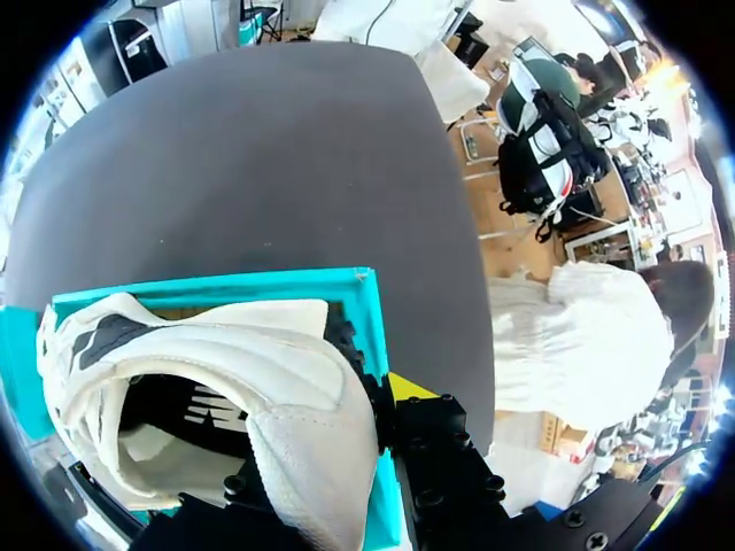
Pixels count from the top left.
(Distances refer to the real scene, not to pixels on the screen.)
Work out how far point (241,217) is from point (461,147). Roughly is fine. approx. 1624 millimeters
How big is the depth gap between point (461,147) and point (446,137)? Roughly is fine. approx. 1007 millimeters
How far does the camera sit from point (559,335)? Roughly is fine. approx. 395 millimeters
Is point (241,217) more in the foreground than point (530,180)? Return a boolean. true
